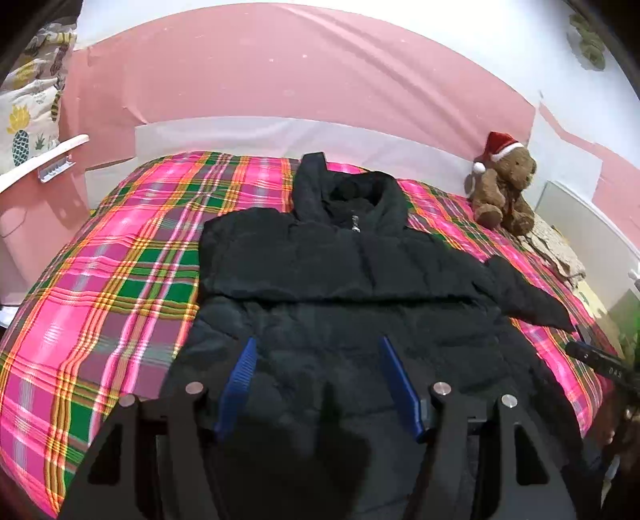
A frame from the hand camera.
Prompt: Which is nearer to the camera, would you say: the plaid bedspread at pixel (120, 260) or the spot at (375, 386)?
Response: The spot at (375, 386) is in front.

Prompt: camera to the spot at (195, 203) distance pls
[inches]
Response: The spot at (195, 203) sits about 18 in away.

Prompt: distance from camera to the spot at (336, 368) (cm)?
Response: 21 cm.

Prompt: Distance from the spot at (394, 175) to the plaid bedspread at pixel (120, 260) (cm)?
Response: Just about 93 cm.

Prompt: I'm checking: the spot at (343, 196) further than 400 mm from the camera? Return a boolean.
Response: true

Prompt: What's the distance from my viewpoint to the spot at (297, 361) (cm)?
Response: Maybe 21 cm.

